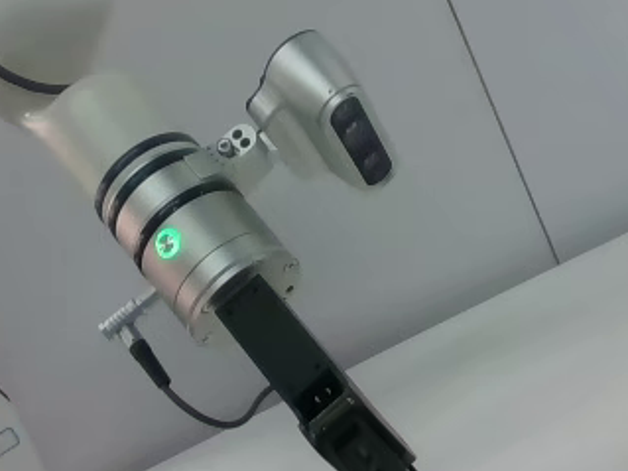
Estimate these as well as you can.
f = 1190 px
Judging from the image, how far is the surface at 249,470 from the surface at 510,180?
11.4 in.

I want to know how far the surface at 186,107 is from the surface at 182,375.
7.5 in.

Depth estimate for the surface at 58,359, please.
32.7 in.

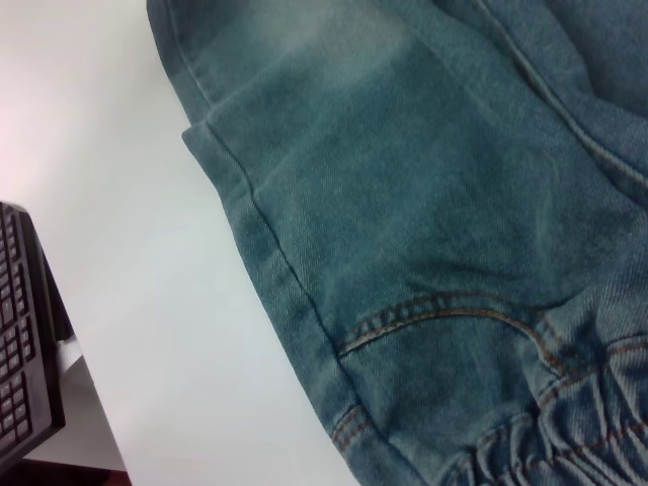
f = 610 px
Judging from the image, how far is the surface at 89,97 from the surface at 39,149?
2.2 in.

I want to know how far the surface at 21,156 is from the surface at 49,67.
3.5 in.

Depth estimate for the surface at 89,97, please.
18.1 in.

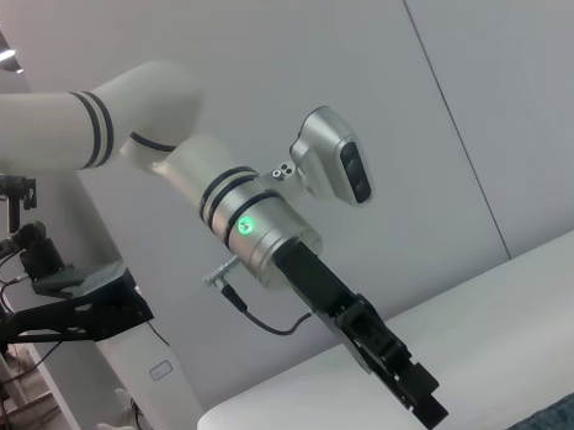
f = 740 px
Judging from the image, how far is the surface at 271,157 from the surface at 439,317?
9.9 in.

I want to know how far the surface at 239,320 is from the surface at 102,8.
14.3 in.

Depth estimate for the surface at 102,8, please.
31.2 in.

